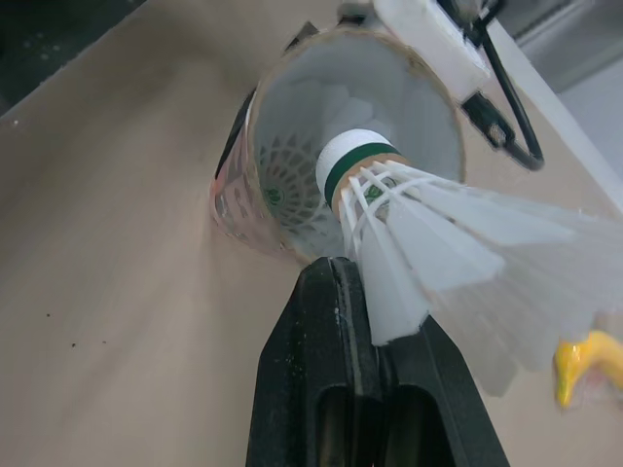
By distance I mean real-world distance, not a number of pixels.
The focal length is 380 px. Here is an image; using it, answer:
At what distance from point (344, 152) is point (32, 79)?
0.178 metres

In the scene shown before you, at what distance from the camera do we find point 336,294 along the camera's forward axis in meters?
0.069

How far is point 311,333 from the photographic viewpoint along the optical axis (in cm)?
6.2

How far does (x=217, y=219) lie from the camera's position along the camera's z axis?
214 millimetres

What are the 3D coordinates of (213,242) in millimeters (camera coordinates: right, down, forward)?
(-56, 5, 214)

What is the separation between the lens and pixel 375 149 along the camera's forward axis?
0.341ft

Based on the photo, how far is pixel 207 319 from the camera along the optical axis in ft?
0.651

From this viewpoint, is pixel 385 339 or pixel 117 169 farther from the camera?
pixel 117 169

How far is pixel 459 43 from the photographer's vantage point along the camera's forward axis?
0.405ft

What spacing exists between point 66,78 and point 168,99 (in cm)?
5.1

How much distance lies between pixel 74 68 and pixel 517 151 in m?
0.226

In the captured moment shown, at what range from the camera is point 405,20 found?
12.5 cm

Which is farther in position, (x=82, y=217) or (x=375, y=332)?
(x=82, y=217)

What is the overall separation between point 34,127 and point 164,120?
0.205ft

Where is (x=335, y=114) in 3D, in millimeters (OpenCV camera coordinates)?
(7, -39, 124)

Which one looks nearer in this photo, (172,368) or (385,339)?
(385,339)

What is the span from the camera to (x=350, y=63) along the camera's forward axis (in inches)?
4.40

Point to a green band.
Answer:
(352, 162)
